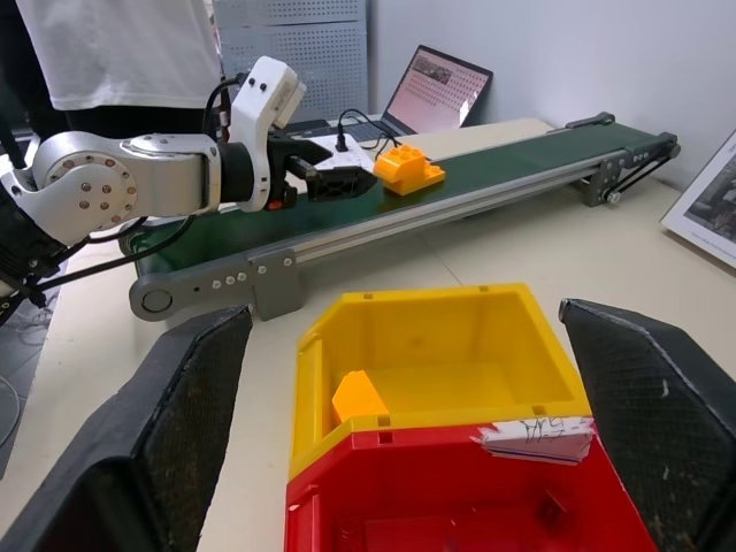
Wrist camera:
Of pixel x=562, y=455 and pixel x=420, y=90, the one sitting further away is pixel x=420, y=90.
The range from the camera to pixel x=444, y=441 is 23cm.
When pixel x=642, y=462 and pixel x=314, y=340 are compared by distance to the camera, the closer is pixel x=642, y=462.
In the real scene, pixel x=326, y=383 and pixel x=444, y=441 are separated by 10cm, point to point.
